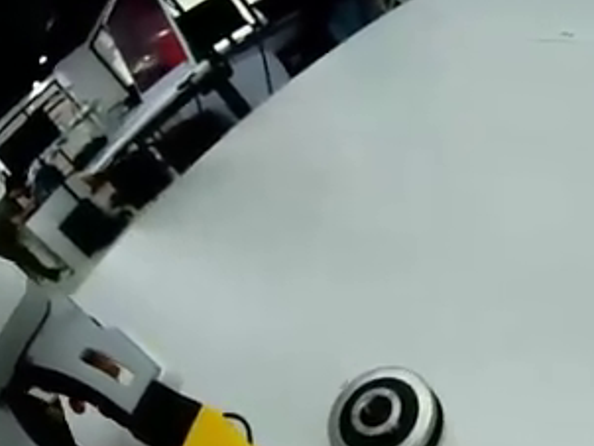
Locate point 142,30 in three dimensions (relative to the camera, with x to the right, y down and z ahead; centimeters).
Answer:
(-27.4, -37.3, 67.9)

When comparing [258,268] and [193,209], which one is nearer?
[258,268]

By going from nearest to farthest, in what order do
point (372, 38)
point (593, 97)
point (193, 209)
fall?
point (593, 97) < point (193, 209) < point (372, 38)

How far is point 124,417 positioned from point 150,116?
0.573m

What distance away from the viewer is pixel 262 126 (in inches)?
22.61

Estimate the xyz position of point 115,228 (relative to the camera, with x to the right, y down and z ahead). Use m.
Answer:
(-1.501, -0.006, 3.242)

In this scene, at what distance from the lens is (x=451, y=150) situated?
0.929ft

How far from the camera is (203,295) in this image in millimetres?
307

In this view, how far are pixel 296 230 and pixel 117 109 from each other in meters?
3.992

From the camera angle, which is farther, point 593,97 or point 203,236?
point 203,236

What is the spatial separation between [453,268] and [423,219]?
1.91 inches

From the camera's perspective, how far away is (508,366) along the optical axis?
142 millimetres

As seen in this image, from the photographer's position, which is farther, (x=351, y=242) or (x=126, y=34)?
(x=126, y=34)

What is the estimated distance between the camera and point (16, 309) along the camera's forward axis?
0.413ft

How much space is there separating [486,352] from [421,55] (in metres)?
0.444

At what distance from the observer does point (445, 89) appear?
0.373m

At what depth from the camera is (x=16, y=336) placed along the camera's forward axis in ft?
0.423

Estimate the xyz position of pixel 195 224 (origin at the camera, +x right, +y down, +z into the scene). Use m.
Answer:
(-0.104, 0.000, 0.423)

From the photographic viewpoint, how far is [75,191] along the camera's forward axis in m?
3.092

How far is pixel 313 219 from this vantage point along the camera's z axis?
12.03 inches

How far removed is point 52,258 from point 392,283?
3588 mm

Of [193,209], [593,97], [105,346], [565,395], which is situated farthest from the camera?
[193,209]

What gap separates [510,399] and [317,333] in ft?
0.354
